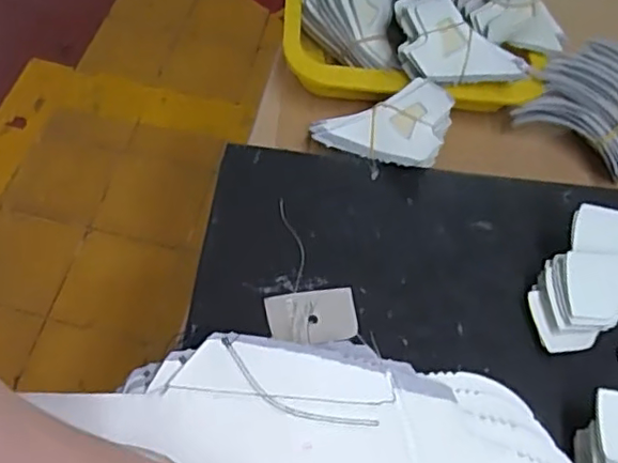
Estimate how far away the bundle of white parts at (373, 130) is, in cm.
45.7
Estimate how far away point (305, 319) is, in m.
0.382
